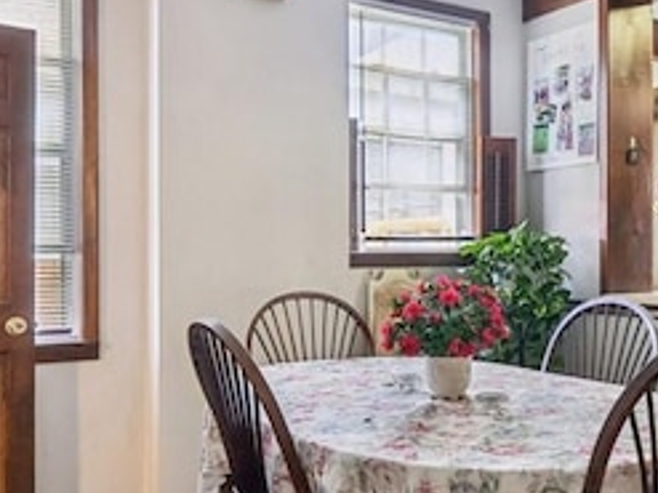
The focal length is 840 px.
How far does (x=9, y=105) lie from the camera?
351cm

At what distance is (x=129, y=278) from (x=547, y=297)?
1.88m

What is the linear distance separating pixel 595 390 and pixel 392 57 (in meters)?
2.62

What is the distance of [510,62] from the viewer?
4.71m

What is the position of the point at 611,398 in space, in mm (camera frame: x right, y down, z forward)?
(775, 419, 2203)

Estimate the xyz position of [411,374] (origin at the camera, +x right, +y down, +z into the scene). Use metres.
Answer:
(0.28, 0.41, 2.70)

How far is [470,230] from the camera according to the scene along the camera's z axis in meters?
4.61

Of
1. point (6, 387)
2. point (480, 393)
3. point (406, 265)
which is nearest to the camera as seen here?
point (480, 393)

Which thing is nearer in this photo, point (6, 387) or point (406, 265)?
point (6, 387)

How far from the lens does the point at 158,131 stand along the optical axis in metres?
3.68

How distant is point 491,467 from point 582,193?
9.88 ft

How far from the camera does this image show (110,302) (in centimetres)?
378

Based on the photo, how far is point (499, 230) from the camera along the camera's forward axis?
15.0 feet

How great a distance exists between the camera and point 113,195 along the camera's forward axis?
380cm

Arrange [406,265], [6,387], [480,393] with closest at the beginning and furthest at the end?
[480,393]
[6,387]
[406,265]

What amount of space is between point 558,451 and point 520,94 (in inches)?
133

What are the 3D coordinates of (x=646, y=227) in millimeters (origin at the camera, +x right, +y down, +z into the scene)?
(1684, -99, 4224)

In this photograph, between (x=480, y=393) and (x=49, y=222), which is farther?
(x=49, y=222)

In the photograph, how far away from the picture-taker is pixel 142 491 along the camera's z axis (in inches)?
150

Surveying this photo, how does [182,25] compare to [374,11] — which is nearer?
[182,25]

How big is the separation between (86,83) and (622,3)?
256cm

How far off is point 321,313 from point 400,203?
0.84 meters

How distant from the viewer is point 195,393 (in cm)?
373
